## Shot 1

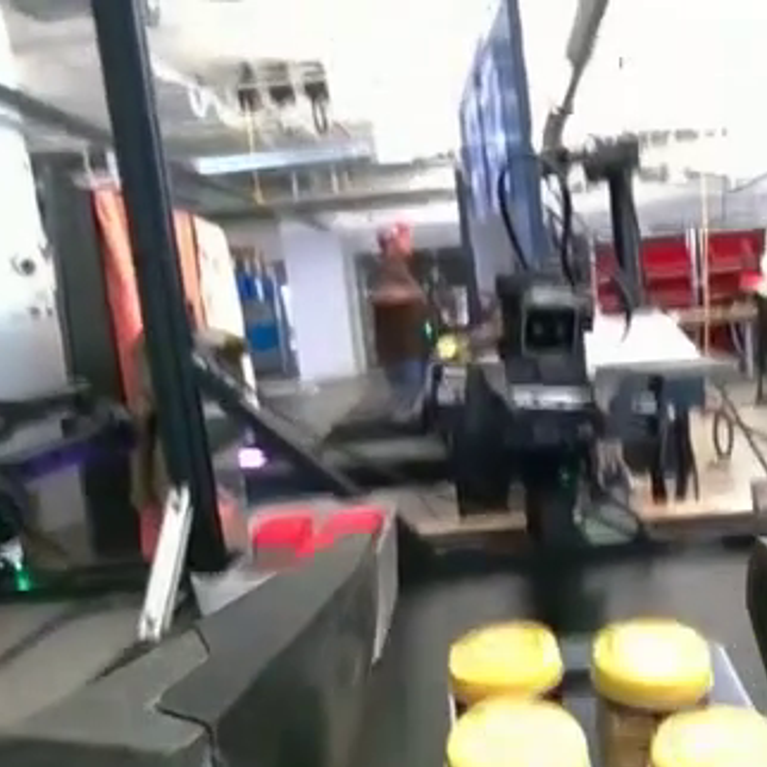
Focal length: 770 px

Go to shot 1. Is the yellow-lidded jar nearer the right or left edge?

right

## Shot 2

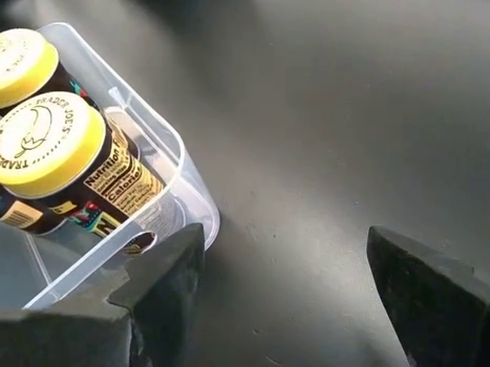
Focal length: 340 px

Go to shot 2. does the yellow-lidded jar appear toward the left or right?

left

